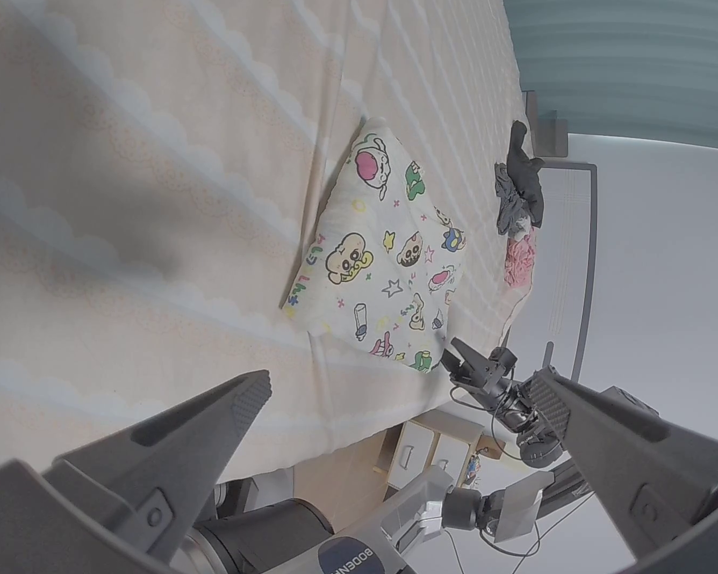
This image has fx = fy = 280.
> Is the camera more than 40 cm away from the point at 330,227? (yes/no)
no
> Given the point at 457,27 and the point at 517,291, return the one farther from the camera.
the point at 517,291
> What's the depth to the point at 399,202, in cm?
approximately 26.2 cm
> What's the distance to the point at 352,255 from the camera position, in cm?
approximately 23.3 cm
